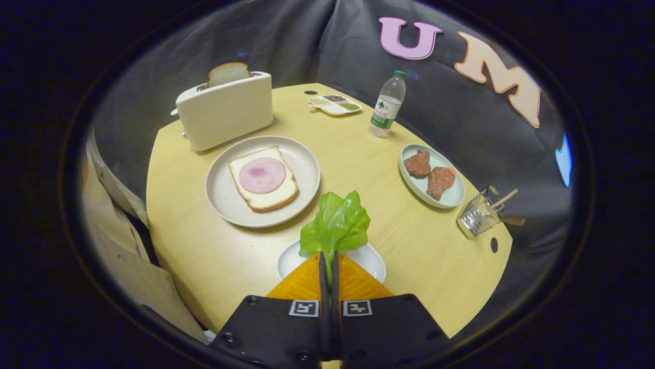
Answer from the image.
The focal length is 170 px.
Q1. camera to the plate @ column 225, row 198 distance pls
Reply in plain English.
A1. The depth of the plate @ column 225, row 198 is 245 millimetres.

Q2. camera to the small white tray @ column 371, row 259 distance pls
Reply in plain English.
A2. The depth of the small white tray @ column 371, row 259 is 234 millimetres.

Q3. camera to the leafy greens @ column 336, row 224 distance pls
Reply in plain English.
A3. The depth of the leafy greens @ column 336, row 224 is 147 millimetres.

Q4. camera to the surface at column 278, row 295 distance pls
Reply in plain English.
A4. The depth of the surface at column 278, row 295 is 76 millimetres.

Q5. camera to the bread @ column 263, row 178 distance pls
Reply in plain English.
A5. The depth of the bread @ column 263, row 178 is 267 millimetres.

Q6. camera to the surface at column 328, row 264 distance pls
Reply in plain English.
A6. The depth of the surface at column 328, row 264 is 119 millimetres.

